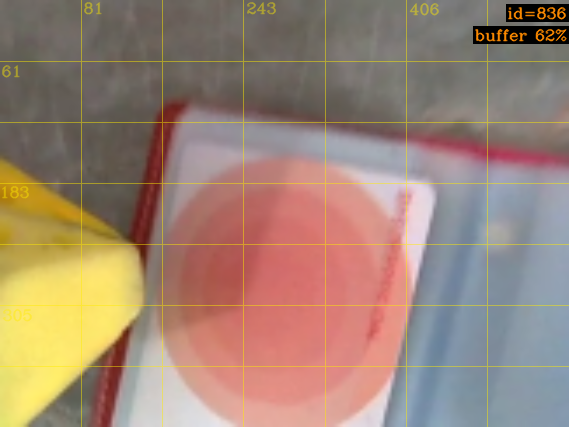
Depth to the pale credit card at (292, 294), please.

Roughly 0.143 m.

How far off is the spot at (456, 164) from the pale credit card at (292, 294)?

Somewhere around 0.039 m.

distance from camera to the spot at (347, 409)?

Roughly 0.136 m.

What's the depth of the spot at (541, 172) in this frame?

Roughly 0.128 m.

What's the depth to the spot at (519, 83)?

Around 0.136 m.

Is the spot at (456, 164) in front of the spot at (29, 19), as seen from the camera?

Yes.

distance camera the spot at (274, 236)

Somewhere near 0.147 m.

